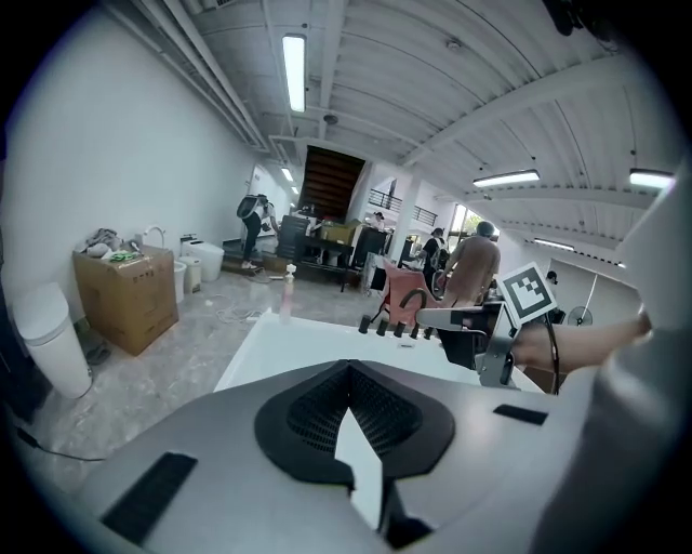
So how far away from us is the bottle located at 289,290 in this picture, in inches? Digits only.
26
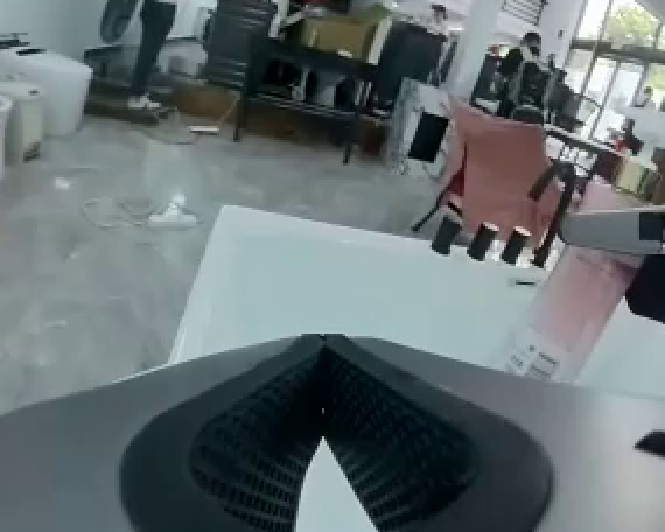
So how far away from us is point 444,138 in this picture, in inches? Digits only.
115
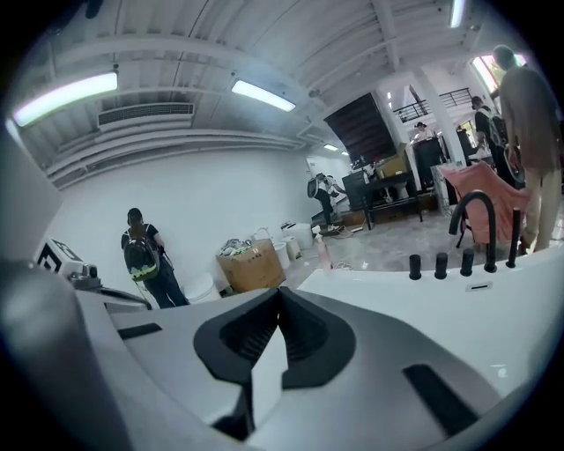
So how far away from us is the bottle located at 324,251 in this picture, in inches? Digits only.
24
